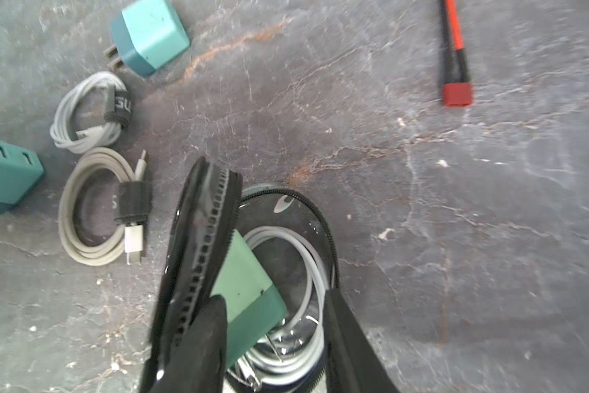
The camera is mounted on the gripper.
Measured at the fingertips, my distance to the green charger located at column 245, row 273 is 0.04m.
